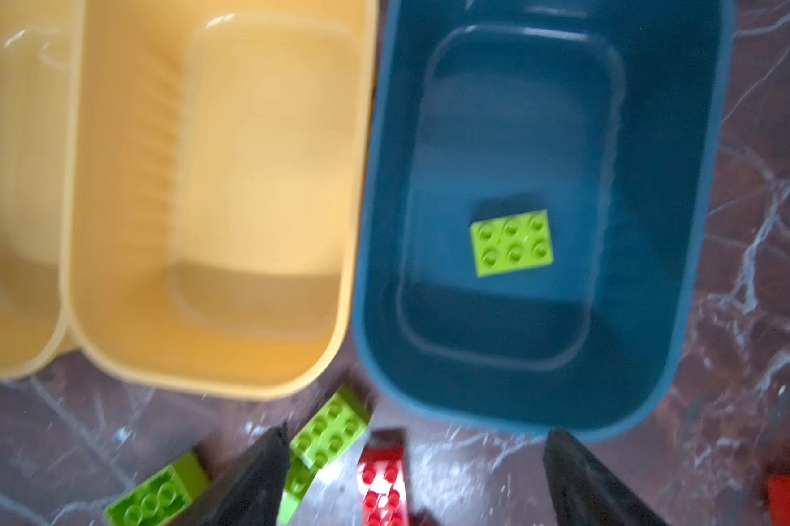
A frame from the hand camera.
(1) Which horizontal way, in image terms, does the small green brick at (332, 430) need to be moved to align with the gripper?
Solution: right
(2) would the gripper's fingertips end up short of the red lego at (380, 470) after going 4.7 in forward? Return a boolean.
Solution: false
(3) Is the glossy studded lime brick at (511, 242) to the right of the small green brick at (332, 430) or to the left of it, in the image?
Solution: right
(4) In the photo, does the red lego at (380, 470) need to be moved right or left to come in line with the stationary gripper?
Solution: right
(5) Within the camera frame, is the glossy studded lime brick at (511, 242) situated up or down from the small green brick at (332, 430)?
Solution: up
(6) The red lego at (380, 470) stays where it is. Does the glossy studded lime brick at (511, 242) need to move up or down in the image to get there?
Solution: down
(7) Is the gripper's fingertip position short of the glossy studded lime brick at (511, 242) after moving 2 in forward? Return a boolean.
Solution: true
